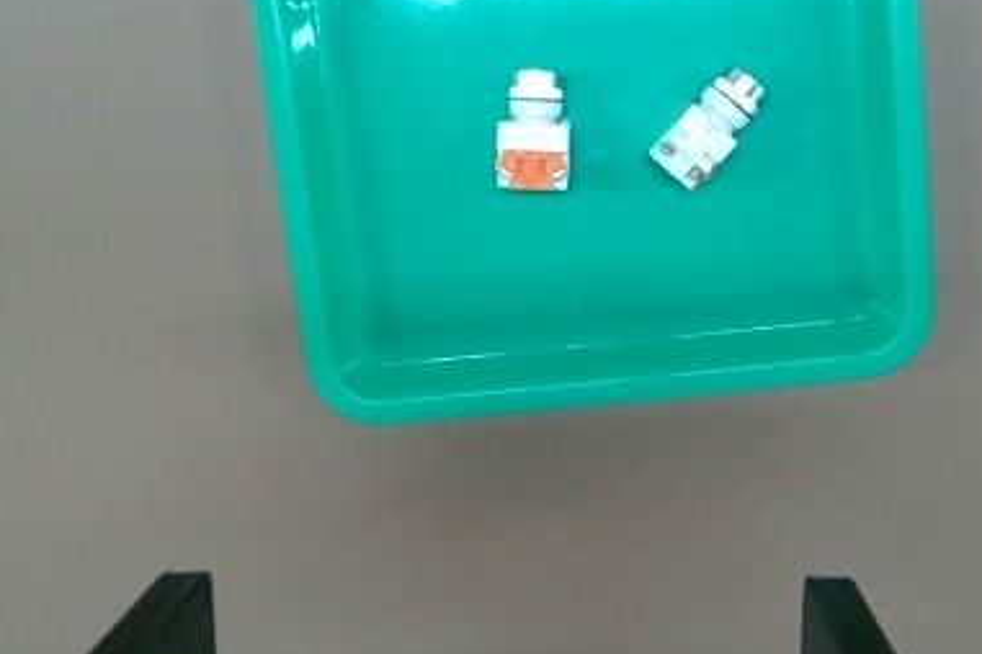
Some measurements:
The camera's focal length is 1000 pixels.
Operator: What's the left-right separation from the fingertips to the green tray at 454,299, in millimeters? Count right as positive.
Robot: -57
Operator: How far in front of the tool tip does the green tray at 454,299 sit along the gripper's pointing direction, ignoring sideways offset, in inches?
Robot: 15.4
